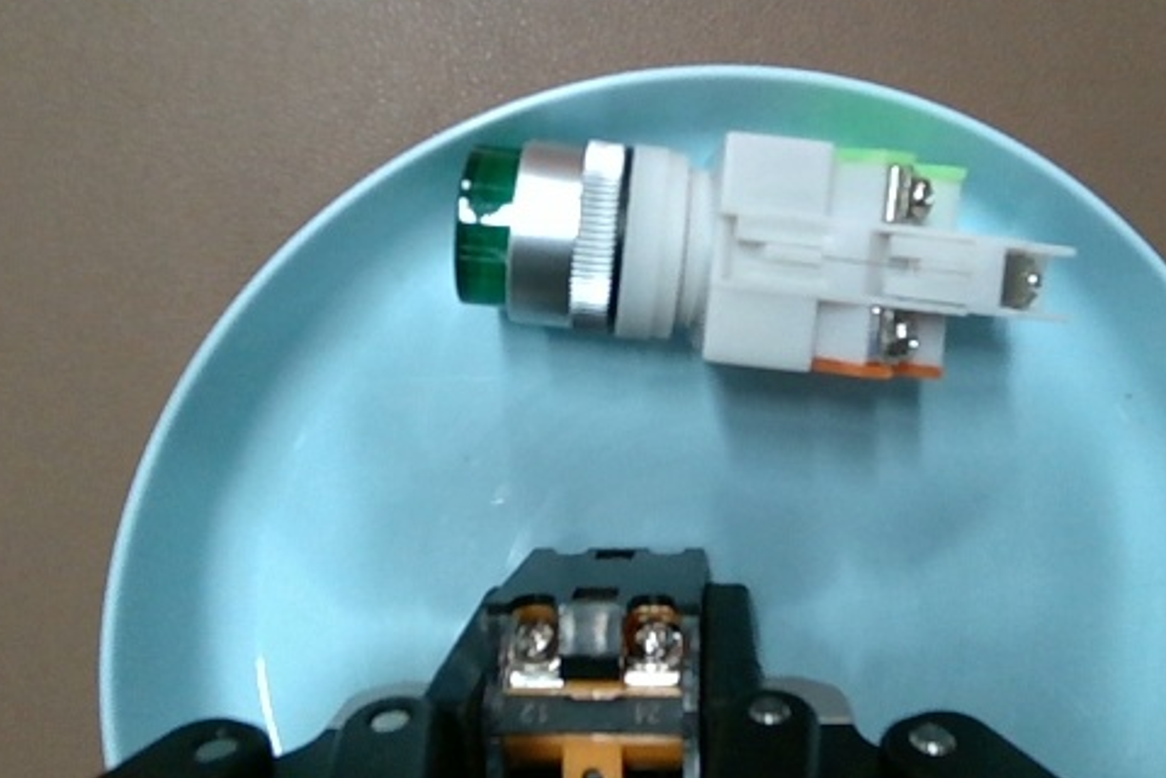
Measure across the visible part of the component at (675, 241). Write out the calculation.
True size ≈ 8.1 cm
Endpoints: (457, 217), (1044, 282)
Apparent size = √((1044 − 457)² + (282 − 217)²) = 591 px
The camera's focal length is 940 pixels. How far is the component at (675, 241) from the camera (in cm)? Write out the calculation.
Depth = focal length × true size ÷ apparent size = 940 × 8.1 ÷ 591 = 12.9 cm
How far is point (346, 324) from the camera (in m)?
0.150
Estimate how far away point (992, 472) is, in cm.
16.0
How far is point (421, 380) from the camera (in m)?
0.154
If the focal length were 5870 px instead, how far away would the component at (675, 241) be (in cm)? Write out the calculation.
Depth = focal length × true size ÷ apparent size = 5870 × 8.1 ÷ 591 = 80.5 cm
